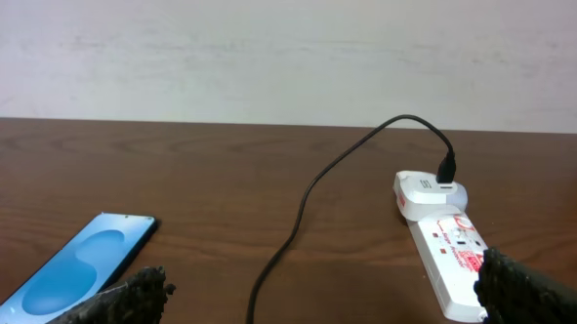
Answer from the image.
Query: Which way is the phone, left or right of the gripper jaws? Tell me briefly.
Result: Aligning the TCP with the phone requires a shift to the left.
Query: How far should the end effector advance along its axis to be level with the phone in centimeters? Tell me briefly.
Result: Along the tool axis, the phone sits beyond the tool tip by 15.9 cm.
